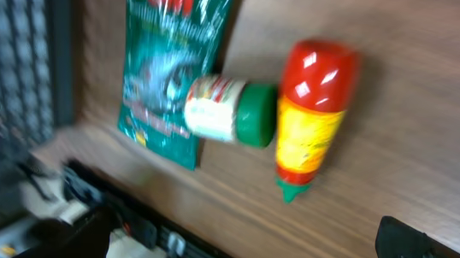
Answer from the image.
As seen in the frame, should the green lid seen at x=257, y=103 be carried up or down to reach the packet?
Up.
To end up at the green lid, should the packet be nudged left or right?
Right.
